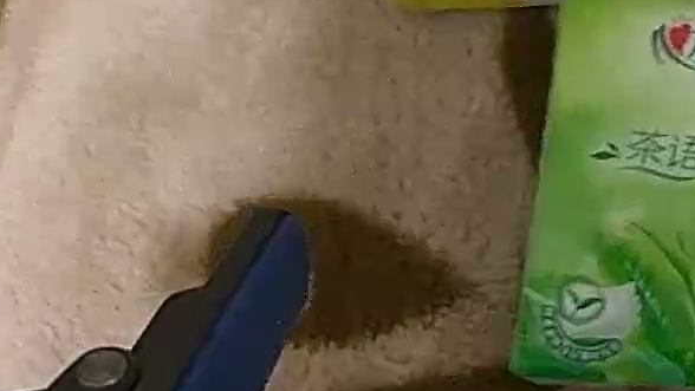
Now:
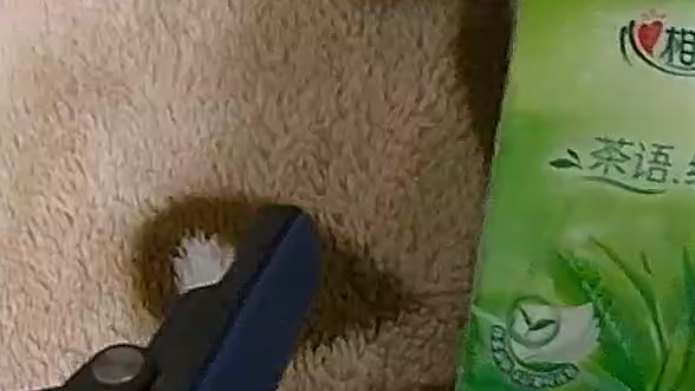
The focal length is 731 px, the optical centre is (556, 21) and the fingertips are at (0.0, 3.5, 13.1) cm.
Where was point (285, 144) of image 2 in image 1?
[345, 147]
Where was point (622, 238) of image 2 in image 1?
[660, 221]
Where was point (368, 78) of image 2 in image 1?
[421, 84]
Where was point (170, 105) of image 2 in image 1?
[237, 115]
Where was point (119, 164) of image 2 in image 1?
[188, 171]
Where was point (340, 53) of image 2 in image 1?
[395, 62]
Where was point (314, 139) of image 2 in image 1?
[373, 141]
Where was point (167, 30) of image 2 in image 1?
[232, 45]
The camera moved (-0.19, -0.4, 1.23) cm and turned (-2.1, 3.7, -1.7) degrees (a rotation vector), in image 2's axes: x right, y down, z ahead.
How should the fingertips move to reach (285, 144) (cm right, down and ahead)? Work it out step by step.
Same point in image 1: (345, 147)
Lens distortion: significant, but it mostly cancels in the depth
Without the rotation = (345, 147) rotated by (2.1, -3.7, 1.7) degrees = (291, 115)
Disparity in y = 115 - 144 = -29 px
Pixels from centre = 115 - 21 = 94 px
Depth = (focal length * move down - pixels from centre * move ahead) / disparity = (731 * (-0.4) - 94 * 1.23) / (-29) = (-292.4 - 115.62) / (-29) = -408.02 / (-29) = 14.1 cm
Right of the camera: about -5.6 cm
Down from the camera: about 2.5 cm
From the fingertips = (right, down, depth) - fingertips = (-5.6, 2.5, 14.1) - (0.0, 3.5, 13.1) = (-5.6, -1.0, 1.0) cm
Is that point where the fingertips would close? no
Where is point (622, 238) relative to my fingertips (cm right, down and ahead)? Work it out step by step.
Same point in image 1: (660, 221)
Lens distortion: small
Without the rotation = (660, 221) rotated by (2.1, -3.7, 1.7) degrees = (606, 193)
Disparity in y = 193 - 238 = -45 px
Pixels from centre = 193 - 21 = 172 px
Depth = (focal length * move down - pixels from centre * move ahead) / disparity = (731 * (-0.4) - 172 * 1.23) / (-45) = (-292.4 - 211.56) / (-45) = -503.96 / (-45) = 11.2 cm
Right of the camera = (x - centre x) * depth / focal length = (622 - 556) * 11.2 / 731 = 1.0 cm
Down from the camera = (y - centre y) * depth / focal length = (238 - 21) * 11.2 / 731 = 3.3 cm
From the fingertips = (right, down, depth) - fingertips = (1.0, 3.3, 11.2) - (0.0, 3.5, 13.1) = (1.0, -0.2, -1.9) cm
Is that point where the fingertips would close? yes
